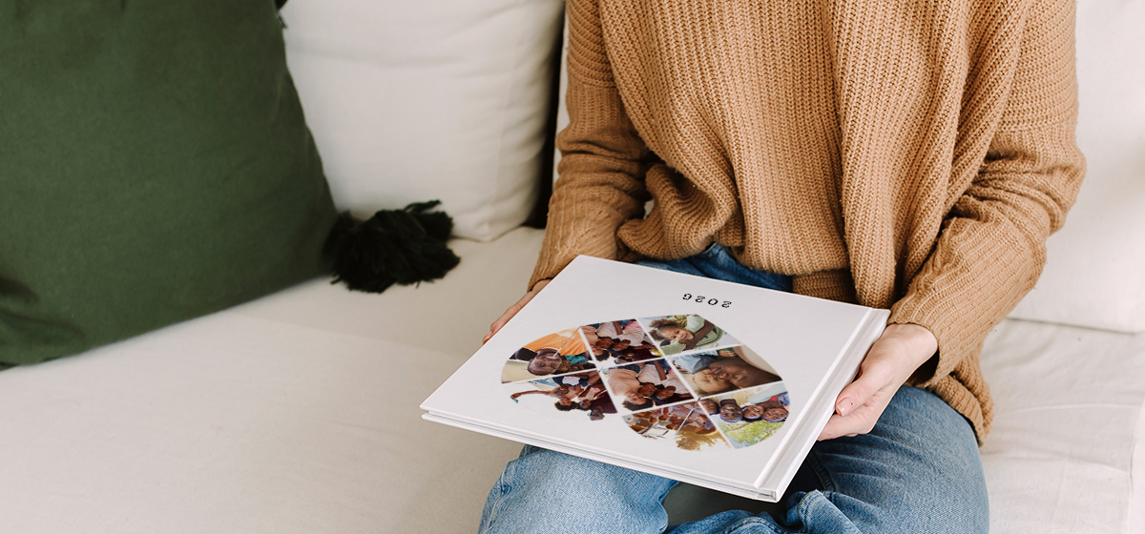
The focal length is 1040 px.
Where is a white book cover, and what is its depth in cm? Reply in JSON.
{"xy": [665, 373], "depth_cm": 69.9}
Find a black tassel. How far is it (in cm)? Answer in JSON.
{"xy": [391, 247], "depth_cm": 120.3}
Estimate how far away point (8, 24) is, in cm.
95.7
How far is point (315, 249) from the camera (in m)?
1.200
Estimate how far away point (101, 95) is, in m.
0.998
